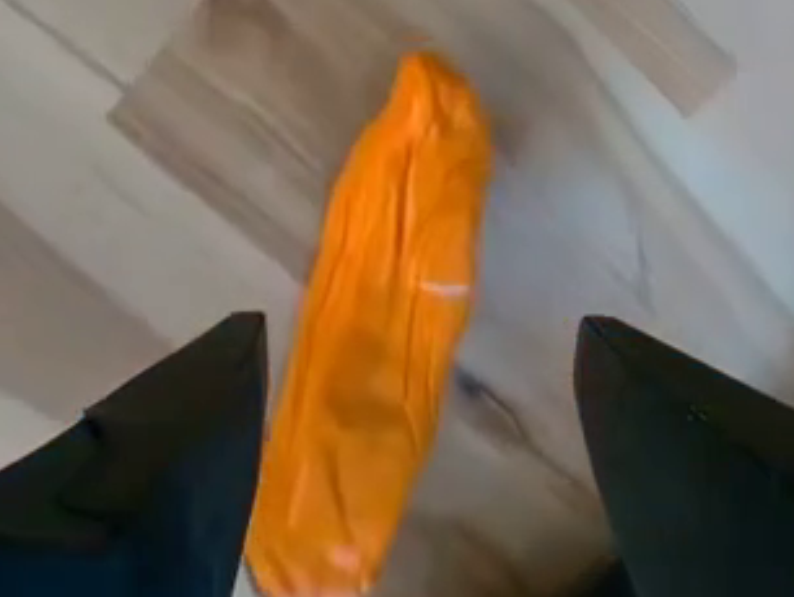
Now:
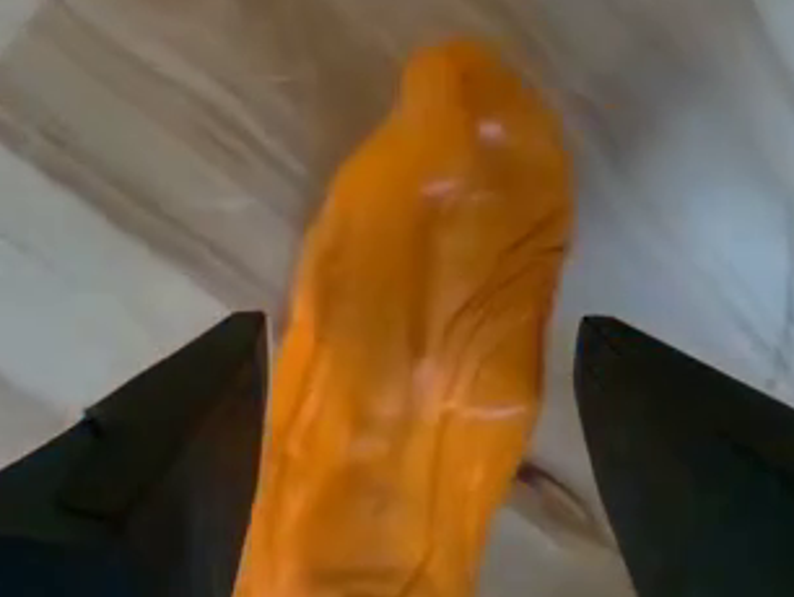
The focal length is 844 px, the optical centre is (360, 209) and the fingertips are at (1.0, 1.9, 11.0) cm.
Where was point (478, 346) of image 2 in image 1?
[437, 236]
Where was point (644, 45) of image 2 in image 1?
[515, 77]
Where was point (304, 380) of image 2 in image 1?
[329, 279]
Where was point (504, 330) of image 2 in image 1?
[452, 223]
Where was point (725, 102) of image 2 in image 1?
[571, 113]
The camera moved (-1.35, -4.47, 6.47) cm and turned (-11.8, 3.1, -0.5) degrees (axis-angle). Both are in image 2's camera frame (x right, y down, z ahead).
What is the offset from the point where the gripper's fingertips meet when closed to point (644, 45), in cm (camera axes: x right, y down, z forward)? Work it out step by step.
Match in image 1: (515, 77)
Lens distortion: small
Without the rotation = (515, 77) rotated by (11.8, -3.1, 0.5) degrees = (477, -106)
Disparity in x = 477 − 644 = -167 px
Pixels from centre = 477 − 360 = 117 px
Depth = (focal length × move right − pixels from centre × move ahead) ÷ disparity = (844 × (-1.35) − 117 × 6.47) ÷ (-167) = (-1139.4 − 756.99) ÷ (-167) = -1896.39 ÷ (-167) = 11.4 cm
Right of the camera = (x − centre x) × depth ÷ focal length = (644 − 360) × 11.4 ÷ 844 = 3.8 cm
Down from the camera = (y − centre y) × depth ÷ focal length = (45 − 209) × 11.4 ÷ 844 = -2.2 cm
From the fingertips = (right, down, depth) − fingertips = (3.8, -2.2, 11.4) − (1.0, 1.9, 11.0) = (2.8, -4.1, 0.4) cm
Would the fingertips close on that exact spot? no
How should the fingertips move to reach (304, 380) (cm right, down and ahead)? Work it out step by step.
Match in image 1: (329, 279)
Lens distortion: small
Without the rotation = (329, 279) rotated by (11.8, -3.1, 0.5) degrees = (283, 104)
Disparity in y = 104 − 380 = -276 px
Pixels from centre = 104 − 209 = -105 px
Depth = (focal length × move down − pixels from centre × move ahead) ÷ disparity = (844 × (-4.47) − (-105) × 6.47) ÷ (-276) = (-3772.68 − (-679.35)) ÷ (-276) = -3093.33 ÷ (-276) = 11.2 cm
Right of the camera = (x − centre x) × depth ÷ focal length = (304 − 360) × 11.2 ÷ 844 = -0.7 cm
Down from the camera = (y − centre y) × depth ÷ focal length = (380 − 209) × 11.2 ÷ 844 = 2.3 cm
From the fingertips = (right, down, depth) − fingertips = (-0.7, 2.3, 11.2) − (1.0, 1.9, 11.0) = (-1.7, 0.4, 0.2) cm
Would the fingertips close on that exact spot? yes
